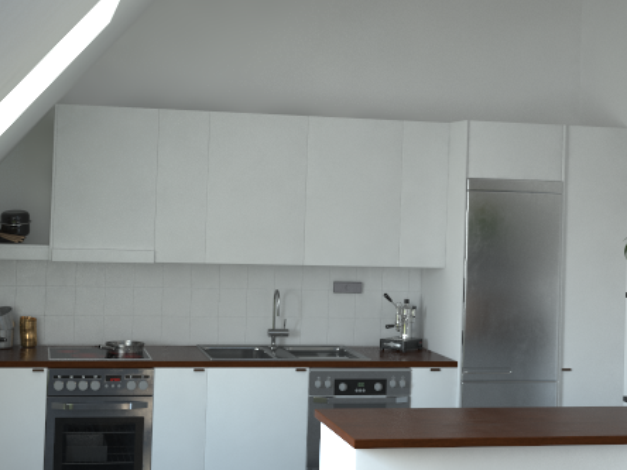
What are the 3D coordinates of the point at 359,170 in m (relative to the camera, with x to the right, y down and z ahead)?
(0.28, -0.40, 7.65)

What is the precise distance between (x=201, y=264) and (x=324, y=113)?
49.2 inches

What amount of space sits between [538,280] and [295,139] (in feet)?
5.58

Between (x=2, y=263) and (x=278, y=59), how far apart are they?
2132mm

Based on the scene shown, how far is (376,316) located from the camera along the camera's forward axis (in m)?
8.18

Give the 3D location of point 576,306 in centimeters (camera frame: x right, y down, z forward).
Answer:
(162, 44, 768)

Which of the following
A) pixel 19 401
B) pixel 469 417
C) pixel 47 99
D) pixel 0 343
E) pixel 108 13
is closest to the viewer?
pixel 108 13

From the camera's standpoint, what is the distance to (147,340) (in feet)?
25.8

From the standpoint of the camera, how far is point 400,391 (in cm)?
745

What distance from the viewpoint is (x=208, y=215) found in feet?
24.5

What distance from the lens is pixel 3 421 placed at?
697 centimetres

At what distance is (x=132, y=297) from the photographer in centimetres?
784

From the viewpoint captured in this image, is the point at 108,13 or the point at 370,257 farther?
the point at 370,257

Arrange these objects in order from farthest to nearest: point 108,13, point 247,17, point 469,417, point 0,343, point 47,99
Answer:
1. point 247,17
2. point 0,343
3. point 47,99
4. point 469,417
5. point 108,13

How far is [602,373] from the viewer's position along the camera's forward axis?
773 cm

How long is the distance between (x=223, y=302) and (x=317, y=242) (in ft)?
2.57

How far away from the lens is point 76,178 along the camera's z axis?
23.9ft

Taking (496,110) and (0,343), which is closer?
(0,343)

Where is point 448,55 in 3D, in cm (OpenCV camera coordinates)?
(89, -119, 823)

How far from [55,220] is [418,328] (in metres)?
2.48

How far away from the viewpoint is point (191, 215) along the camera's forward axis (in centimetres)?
744

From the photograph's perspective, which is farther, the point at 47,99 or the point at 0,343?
the point at 0,343

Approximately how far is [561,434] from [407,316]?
9.37 feet
